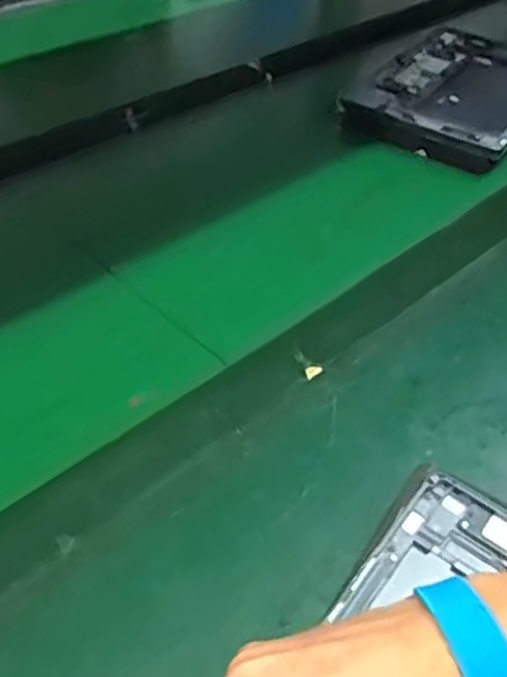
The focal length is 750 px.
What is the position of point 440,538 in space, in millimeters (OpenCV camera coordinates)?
(94, 100, 372)

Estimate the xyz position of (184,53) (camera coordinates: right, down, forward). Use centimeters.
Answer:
(-12.0, -49.9, 130.8)

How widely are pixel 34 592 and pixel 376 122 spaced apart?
53.2 cm

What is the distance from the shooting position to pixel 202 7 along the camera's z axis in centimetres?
126.8

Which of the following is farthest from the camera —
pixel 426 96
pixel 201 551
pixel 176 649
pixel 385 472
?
pixel 426 96

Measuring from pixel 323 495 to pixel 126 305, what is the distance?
0.21 metres

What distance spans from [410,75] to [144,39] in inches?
24.56

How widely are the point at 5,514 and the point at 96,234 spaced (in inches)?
23.79

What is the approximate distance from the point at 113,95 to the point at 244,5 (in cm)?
28.4

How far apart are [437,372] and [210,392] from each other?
5.93 inches

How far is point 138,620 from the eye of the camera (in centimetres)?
35.6

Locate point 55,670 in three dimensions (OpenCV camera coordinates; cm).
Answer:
(-8.9, 15.0, 34.1)

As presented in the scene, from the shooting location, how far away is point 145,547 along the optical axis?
383 mm

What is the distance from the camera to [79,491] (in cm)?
40.7

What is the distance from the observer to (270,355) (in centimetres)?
48.5

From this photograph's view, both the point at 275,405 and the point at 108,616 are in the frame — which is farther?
the point at 275,405

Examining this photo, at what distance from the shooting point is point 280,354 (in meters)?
0.49

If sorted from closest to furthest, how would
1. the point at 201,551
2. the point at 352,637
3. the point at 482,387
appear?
the point at 352,637, the point at 201,551, the point at 482,387

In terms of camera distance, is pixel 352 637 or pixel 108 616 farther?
pixel 108 616

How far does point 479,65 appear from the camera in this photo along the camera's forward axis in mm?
818

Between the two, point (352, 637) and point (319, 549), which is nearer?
point (352, 637)

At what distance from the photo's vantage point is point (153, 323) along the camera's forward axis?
0.52 meters

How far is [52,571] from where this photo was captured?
373 millimetres
